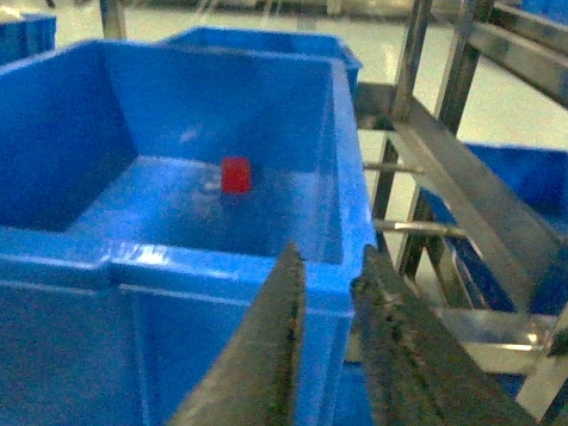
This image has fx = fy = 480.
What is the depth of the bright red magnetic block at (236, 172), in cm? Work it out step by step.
True span ≈ 4.9 cm
Edges: (236, 156), (236, 193)
Span in pixels = 193 - 156 = 37 px
Distance = focal length × true span / span in pixels = 480 × 4.9 / 37 = 63.6 cm
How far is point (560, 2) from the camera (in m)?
0.91
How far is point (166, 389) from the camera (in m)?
0.24
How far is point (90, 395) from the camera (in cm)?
24.5
